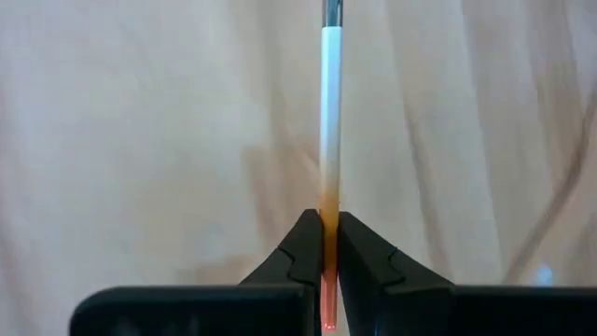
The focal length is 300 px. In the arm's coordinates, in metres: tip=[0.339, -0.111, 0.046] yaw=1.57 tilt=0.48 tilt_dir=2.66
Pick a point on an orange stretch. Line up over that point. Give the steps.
Orange stretch: at (328, 207)
Going straight down, the gripper lands at: (303, 215)
Offset right in the image ≈ -0.006 m (as if seen from straight overhead; perspective puts the point's pixel right of the landing spot)
Offset up in the image ≈ 0.006 m
Image right, in the arm's axes = (cos(yaw), sin(yaw)) = (cos(1.57), sin(1.57)) = (0.001, 1.000)
Image up, in the arm's axes = (-sin(yaw), cos(yaw)) = (-1.000, 0.001)
Move = offset right × image right + offset up × image up = -0.006 × (0.001, 1.000) + 0.006 × (-1.000, 0.001) = (-0.006, -0.006) m
Goal = tip + move = (0.339, -0.111) + (-0.006, -0.006) = (0.333, -0.117) m
Distance to move = √((-0.006)² + (-0.006)²) = 0.008 m
Already lined up (within 0.02 m)? 0.008 < 0.02, so yes
